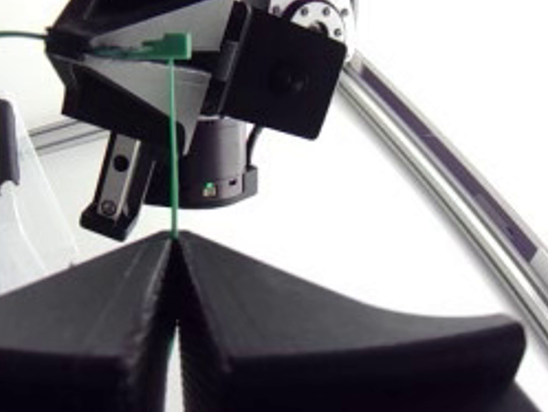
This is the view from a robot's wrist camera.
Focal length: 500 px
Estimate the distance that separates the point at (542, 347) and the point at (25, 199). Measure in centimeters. 74.1 cm
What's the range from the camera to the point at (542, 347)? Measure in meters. 0.658 m
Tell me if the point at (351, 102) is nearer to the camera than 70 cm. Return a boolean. False
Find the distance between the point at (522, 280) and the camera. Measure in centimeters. 68.8 cm
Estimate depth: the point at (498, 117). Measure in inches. 27.9 in
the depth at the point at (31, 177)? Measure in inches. 20.3 in
